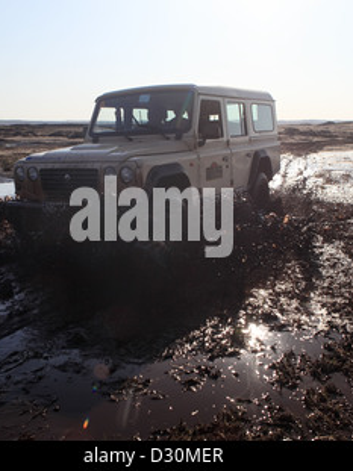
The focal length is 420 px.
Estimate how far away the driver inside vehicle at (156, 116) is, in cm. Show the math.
Opposite edges: (157, 105), (157, 129)
Real size ≈ 36.0 cm
Size in pixels = 129 - 105 = 24 px
Distance = focal length * real size / size in pixels = 420 * 36.0 / 24 = 630.0 cm
